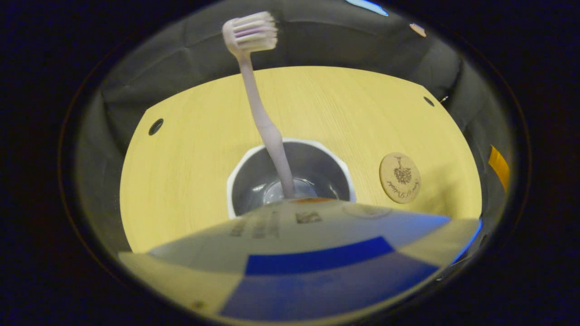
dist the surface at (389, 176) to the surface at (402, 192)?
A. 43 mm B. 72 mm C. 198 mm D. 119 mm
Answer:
A. 43 mm
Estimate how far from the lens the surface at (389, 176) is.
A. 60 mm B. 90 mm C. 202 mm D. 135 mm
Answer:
C. 202 mm
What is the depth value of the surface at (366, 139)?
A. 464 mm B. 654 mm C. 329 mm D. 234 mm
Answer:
D. 234 mm
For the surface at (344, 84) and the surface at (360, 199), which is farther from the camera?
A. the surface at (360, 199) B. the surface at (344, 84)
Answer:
B. the surface at (344, 84)
